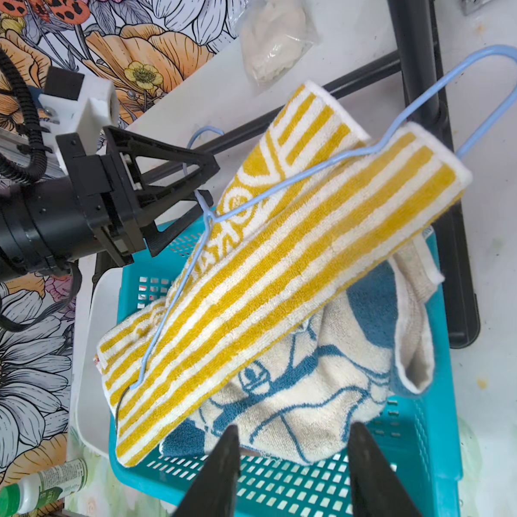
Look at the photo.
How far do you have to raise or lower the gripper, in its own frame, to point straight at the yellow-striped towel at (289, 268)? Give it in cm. 0.6 cm up relative to the gripper axis.
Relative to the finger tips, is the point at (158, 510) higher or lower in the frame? In the frame, the point at (158, 510) appears lower than the finger tips.
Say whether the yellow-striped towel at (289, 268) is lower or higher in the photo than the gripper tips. The yellow-striped towel at (289, 268) is higher in the photo.
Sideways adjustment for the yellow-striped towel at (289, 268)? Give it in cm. From here, 0.4 cm left.
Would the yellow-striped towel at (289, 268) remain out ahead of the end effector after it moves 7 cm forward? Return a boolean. True
